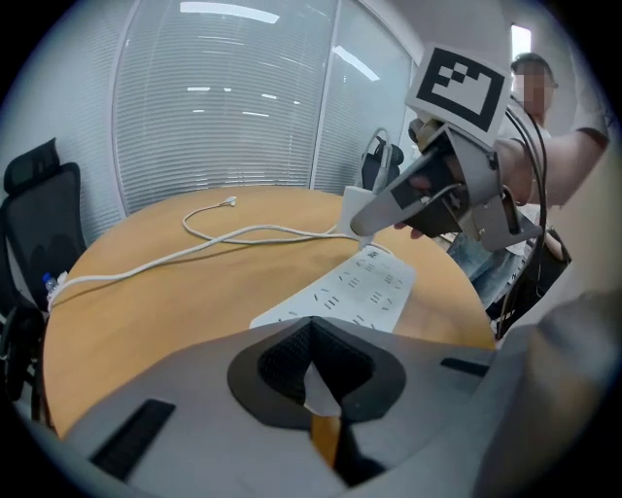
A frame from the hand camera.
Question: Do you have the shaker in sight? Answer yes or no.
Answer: No

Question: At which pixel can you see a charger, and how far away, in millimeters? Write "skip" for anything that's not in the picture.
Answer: column 355, row 206, 166 mm

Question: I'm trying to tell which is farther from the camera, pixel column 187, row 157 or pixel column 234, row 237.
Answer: pixel column 187, row 157

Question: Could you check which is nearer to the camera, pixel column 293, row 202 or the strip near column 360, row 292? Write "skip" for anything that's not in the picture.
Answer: strip near column 360, row 292

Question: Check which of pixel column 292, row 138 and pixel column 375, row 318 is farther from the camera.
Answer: pixel column 292, row 138

